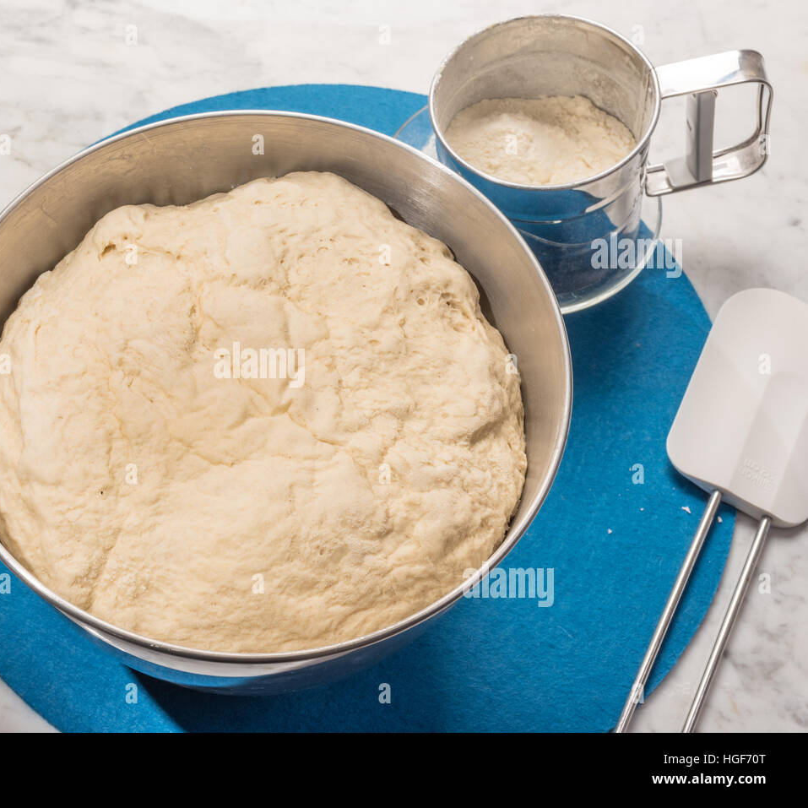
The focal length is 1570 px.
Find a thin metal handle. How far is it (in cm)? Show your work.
Pixel: (669, 614)
Opposite edges: (620, 730), (717, 490)
Apparent span = √((717 − 620)² + (730 − 490)²) = 259 px
Actual span ≈ 12.1 cm
Depth = focal length × actual span ÷ apparent span = 1570 × 12.1 ÷ 259 = 73.3 cm
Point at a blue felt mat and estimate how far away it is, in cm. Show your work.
Pixel: (471, 639)
Opposite edges: (16, 688), (675, 474)
Apparent span = √((675 − 16)² + (688 − 474)²) = 693 px
Actual span ≈ 32.9 cm
Depth = focal length × actual span ÷ apparent span = 1570 × 32.9 ÷ 693 = 74.5 cm
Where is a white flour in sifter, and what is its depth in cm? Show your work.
Pixel: (538, 139)
Opposite edges: (446, 135), (635, 142)
Apparent span = √((635 − 446)² + (142 − 135)²) = 189 px
Actual span ≈ 9.4 cm
Depth = focal length × actual span ÷ apparent span = 1570 × 9.4 ÷ 189 = 78.1 cm
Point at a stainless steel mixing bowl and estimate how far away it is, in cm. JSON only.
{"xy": [199, 176], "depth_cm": 73.4}
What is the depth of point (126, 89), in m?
0.892
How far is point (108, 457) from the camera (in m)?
0.658
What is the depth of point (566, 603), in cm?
74.5
